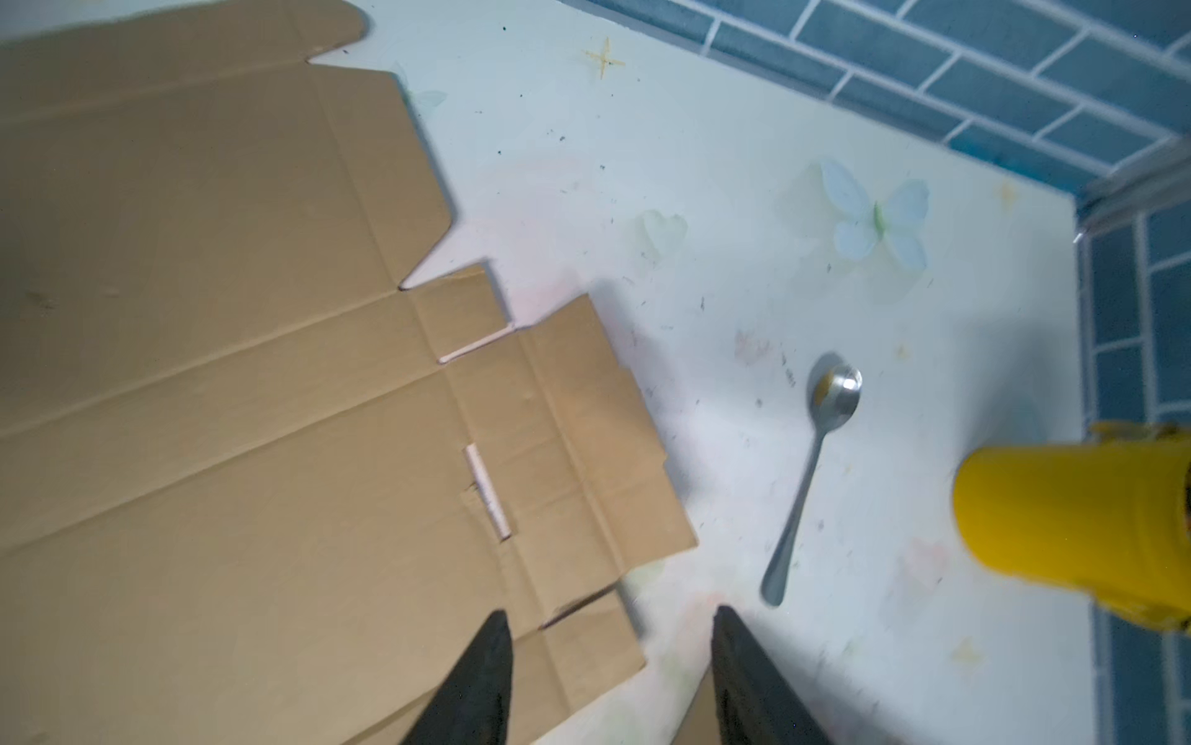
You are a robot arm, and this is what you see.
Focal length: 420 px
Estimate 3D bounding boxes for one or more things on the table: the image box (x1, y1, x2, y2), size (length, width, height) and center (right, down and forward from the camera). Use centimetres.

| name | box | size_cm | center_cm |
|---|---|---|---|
| metal spoon | [761, 356, 862, 607] | [16.2, 3.3, 1.6] | [14.7, 6.8, 28.6] |

